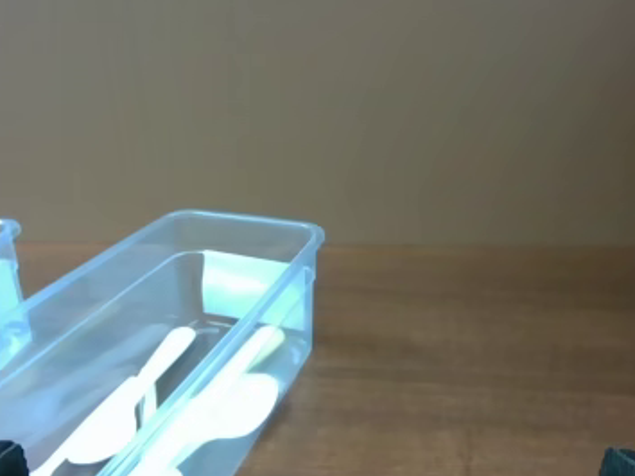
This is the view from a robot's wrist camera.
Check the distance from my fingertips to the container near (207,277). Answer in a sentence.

Measured at the fingertips, my distance to the container near (207,277) is 384 mm.

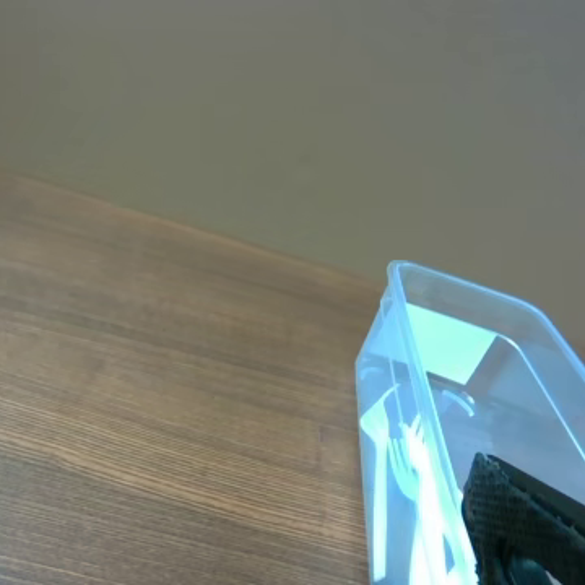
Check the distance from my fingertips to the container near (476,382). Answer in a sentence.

Measured at the fingertips, my distance to the container near (476,382) is 440 mm.

